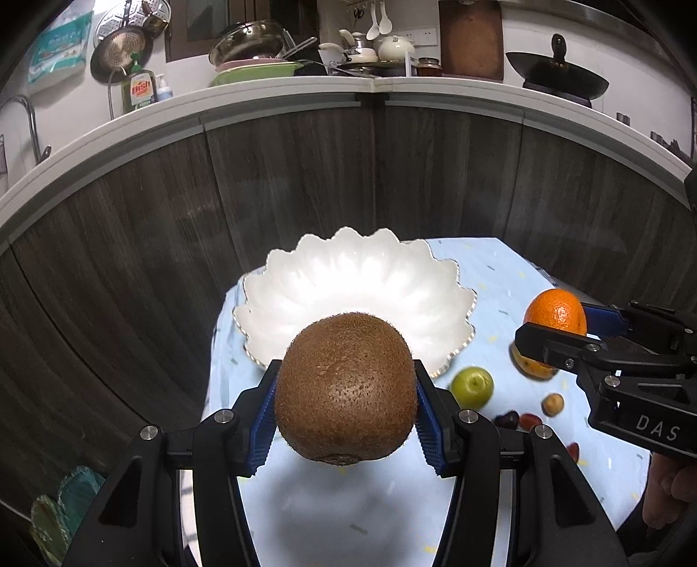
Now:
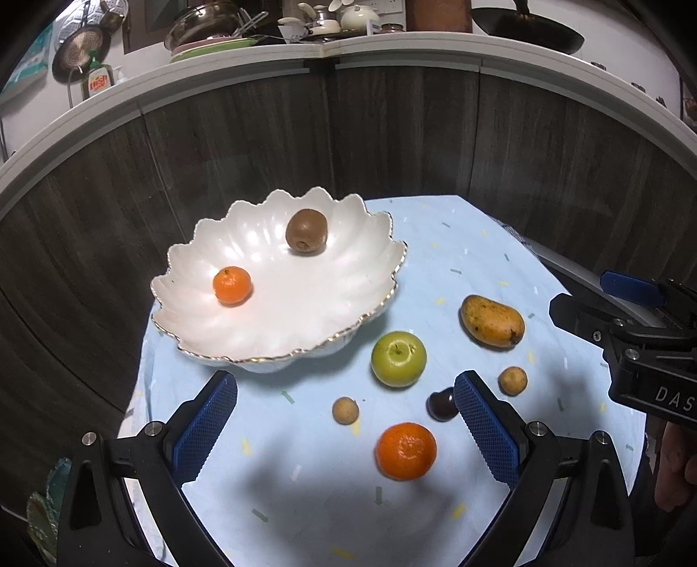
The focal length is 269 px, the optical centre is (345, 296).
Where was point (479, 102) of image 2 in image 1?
[521, 151]
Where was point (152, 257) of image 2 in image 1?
[202, 274]
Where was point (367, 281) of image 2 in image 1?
[436, 322]
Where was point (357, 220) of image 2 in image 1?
[424, 264]
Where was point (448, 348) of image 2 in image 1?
[502, 379]
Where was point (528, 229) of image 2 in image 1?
[555, 268]
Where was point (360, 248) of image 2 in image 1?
[427, 290]
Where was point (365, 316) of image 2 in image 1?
[452, 355]
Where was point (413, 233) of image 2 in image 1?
[463, 273]
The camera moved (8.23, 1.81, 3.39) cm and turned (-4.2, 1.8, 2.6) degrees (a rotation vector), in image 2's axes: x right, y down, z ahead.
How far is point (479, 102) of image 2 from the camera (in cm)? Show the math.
In image 1: (521, 151)
Lens distortion: too large to triangulate
Depth by eye ≈ 34.5 cm
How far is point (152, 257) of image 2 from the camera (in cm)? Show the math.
In image 1: (202, 274)
Lens distortion: too large to triangulate
Depth by eye ≈ 41.8 cm
